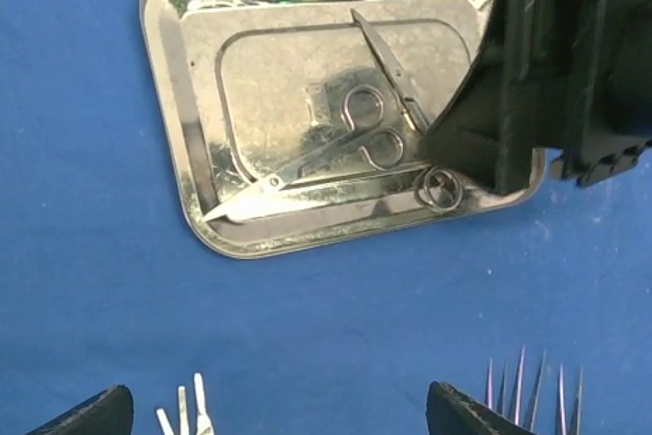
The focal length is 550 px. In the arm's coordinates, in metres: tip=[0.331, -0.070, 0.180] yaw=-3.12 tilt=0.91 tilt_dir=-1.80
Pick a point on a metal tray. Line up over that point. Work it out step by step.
Metal tray: at (259, 52)
Going straight down, the gripper lands at: (201, 352)
Error right in the picture: about 0.032 m
Error up in the picture: about 0.171 m
Picture right, in the arm's axes = (cos(yaw), sin(yaw)) = (cos(-3.12), sin(-3.12)) = (-1.000, -0.022)
Picture up, in the arm's axes = (-sin(yaw), cos(yaw)) = (0.022, -1.000)
Move = error right * picture right + error up * picture up = 0.032 * (-1.000, -0.022) + 0.171 * (0.022, -1.000) = (-0.028, -0.172) m
Target = tip + move = (0.331, -0.070) + (-0.028, -0.172) = (0.303, -0.242) m
Length of the move = sqrt((-0.028)^2 + (-0.172)^2) = 0.174 m
Already lined up (within 0.02 m)? 0.174 >= 0.02, so no
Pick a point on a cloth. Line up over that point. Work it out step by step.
Cloth: at (34, 273)
Going straight down, the gripper lands at: (201, 352)
Error right in the picture: about -0.084 m
Error up in the picture: about 0.041 m
Picture right, in the arm's axes = (cos(yaw), sin(yaw)) = (cos(-3.12), sin(-3.12)) = (-1.000, -0.022)
Picture up, in the arm's axes = (-sin(yaw), cos(yaw)) = (0.022, -1.000)
Move = error right * picture right + error up * picture up = -0.084 * (-1.000, -0.022) + 0.041 * (0.022, -1.000) = (0.085, -0.039) m
Target = tip + move = (0.331, -0.070) + (0.085, -0.039) = (0.416, -0.109) m
Length of the move = sqrt(0.085^2 + (-0.039)^2) = 0.094 m
Already lined up (within 0.02 m)? 0.094 >= 0.02, so no
